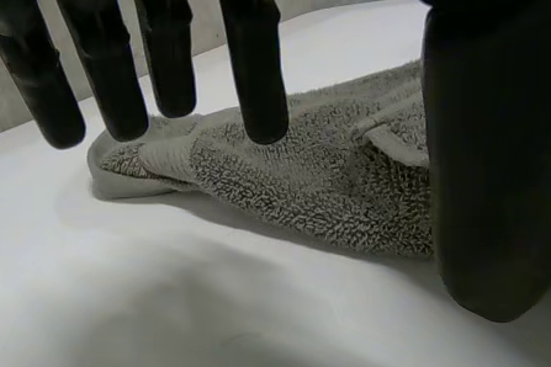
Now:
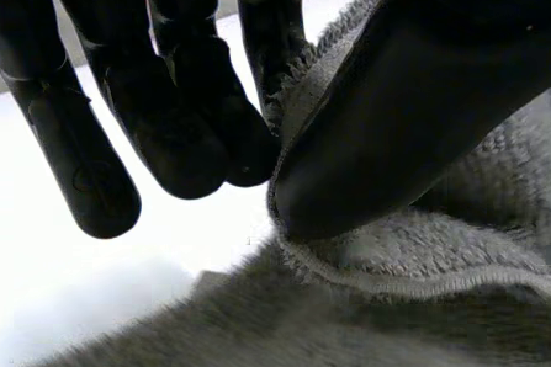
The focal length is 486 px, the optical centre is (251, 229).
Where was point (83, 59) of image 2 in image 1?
hidden
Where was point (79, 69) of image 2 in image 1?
hidden
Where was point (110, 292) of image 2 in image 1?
[56, 279]
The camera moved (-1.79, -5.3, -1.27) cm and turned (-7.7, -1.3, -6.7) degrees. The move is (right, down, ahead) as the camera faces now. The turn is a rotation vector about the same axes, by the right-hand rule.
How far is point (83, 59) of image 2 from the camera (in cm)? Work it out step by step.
Match in image 1: hidden, so can't triangulate
Depth by eye ≈ 65.5 cm
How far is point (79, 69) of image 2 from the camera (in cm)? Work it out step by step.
Match in image 1: hidden, so can't triangulate
Depth by eye ≈ 65.1 cm
